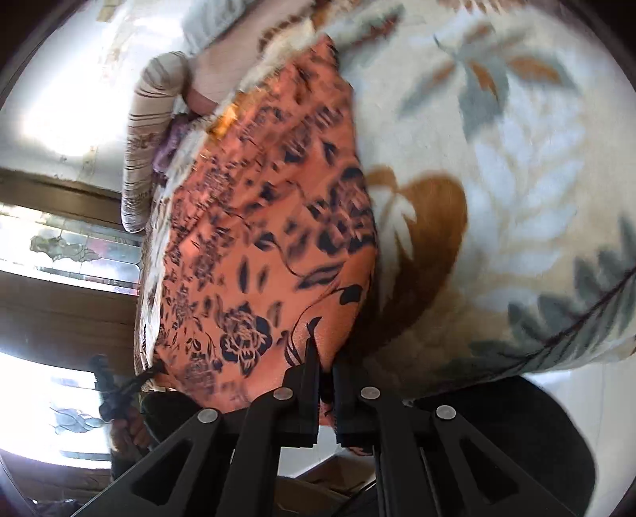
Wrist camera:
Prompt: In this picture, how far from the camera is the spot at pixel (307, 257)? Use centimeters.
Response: 17.3 centimeters

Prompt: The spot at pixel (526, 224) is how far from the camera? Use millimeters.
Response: 86 millimeters

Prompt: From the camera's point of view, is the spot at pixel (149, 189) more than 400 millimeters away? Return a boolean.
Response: True

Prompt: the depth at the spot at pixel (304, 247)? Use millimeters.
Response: 176 millimeters

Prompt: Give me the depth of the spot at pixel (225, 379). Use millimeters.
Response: 228 millimeters

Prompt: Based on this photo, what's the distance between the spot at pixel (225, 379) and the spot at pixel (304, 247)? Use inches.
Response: 6.5 inches

